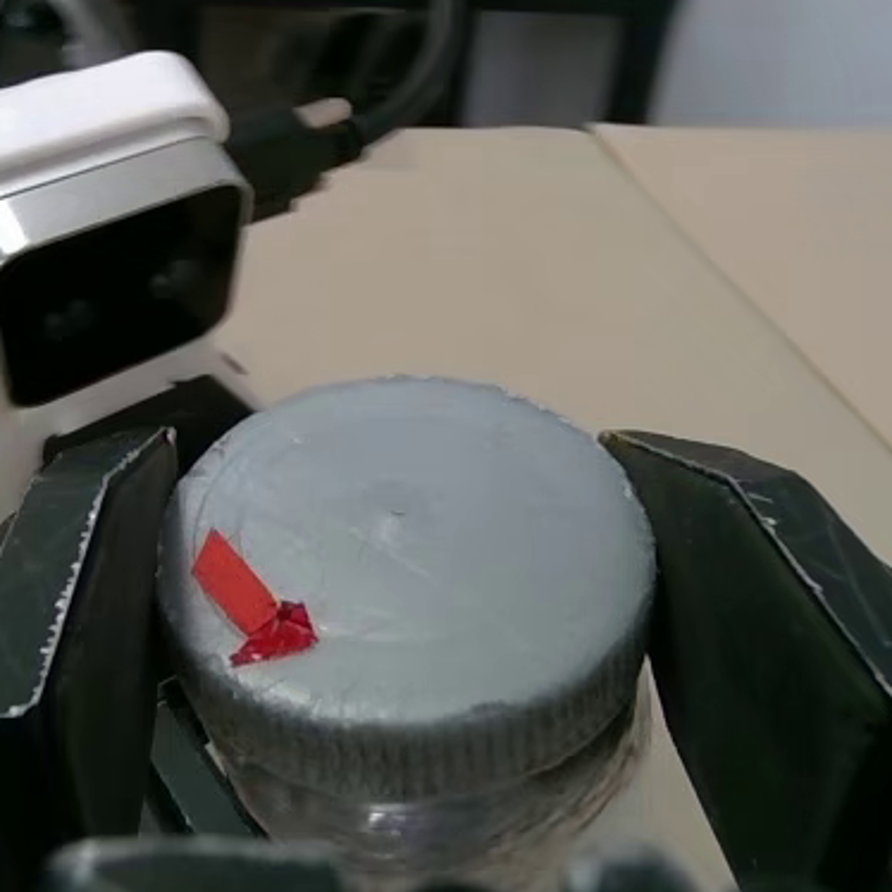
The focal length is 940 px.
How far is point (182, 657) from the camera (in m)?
0.08
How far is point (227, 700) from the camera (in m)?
0.08
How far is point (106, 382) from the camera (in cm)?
17.0
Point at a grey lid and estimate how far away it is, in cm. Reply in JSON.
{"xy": [406, 571], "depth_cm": 8.5}
